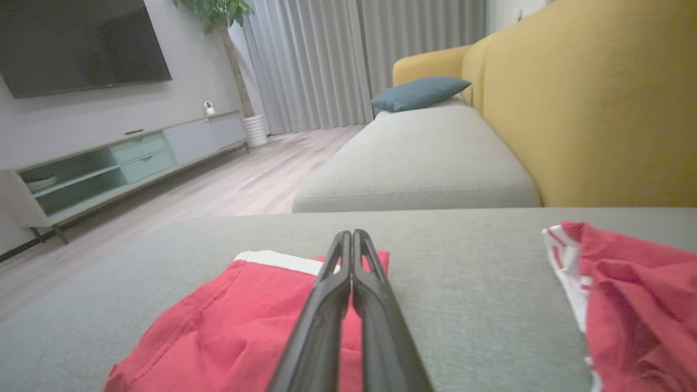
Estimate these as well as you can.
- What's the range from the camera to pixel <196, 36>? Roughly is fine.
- 2.8 meters
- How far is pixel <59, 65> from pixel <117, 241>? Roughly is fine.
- 1.4 meters
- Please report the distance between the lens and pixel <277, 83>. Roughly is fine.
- 3.8 meters
